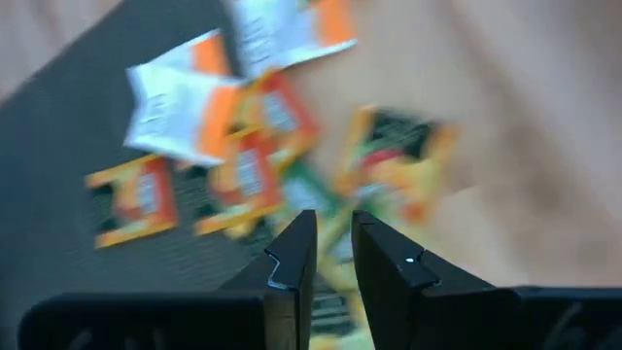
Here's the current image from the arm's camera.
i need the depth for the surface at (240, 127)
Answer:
Approx. 23.7 centimeters.
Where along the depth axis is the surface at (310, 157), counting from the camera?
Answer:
Approx. 22.6 centimeters.
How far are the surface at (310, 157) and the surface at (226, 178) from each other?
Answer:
Approx. 6.6 centimeters.
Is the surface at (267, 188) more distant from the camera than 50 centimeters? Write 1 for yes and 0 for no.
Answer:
0
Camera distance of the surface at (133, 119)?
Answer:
Approx. 27.6 centimeters.
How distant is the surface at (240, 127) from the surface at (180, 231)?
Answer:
Approx. 10.0 centimeters.
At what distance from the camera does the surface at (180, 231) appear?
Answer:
Approx. 25.7 centimeters.
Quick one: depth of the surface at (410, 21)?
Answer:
Approx. 21.1 centimeters.
